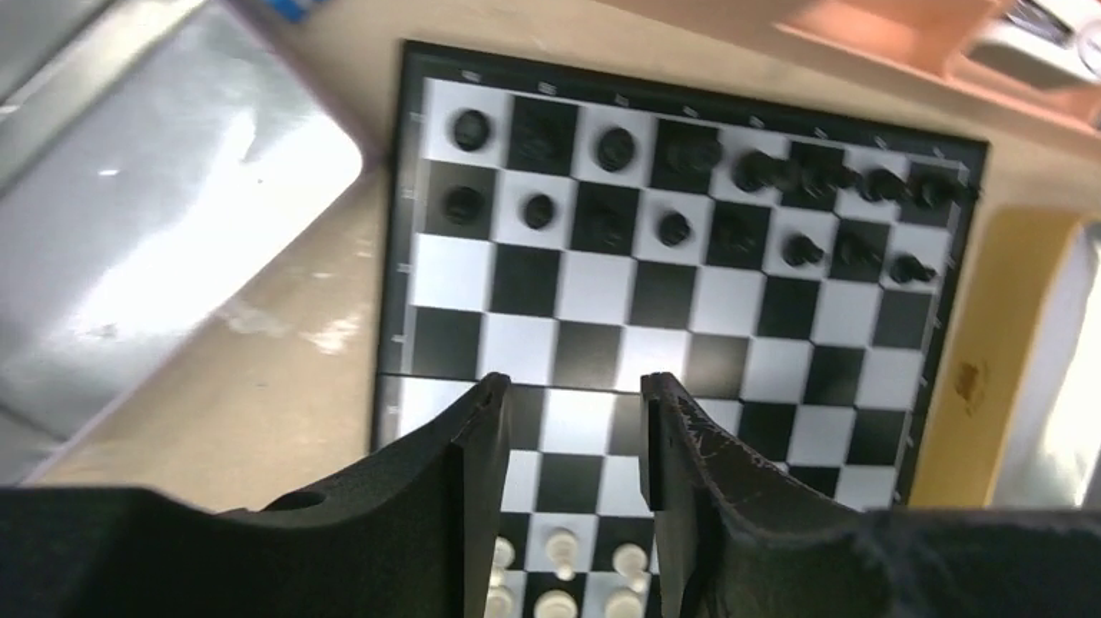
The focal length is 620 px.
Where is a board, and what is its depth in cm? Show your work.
Pixel: (689, 246)
Edge pixels: (381, 314), (927, 410)
Size in the image = √((927 − 381)² + (410 − 314)²) = 554 px
True size ≈ 27.5 cm
Depth = focal length × true size ÷ size in the image = 620 × 27.5 ÷ 554 = 30.8 cm
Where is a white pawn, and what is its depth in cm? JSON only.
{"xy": [563, 541], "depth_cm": 29.5}
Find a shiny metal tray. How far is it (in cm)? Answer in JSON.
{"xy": [179, 153], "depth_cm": 25.2}
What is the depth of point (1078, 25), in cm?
25.6
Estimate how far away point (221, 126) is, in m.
0.253
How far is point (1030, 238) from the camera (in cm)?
29.4
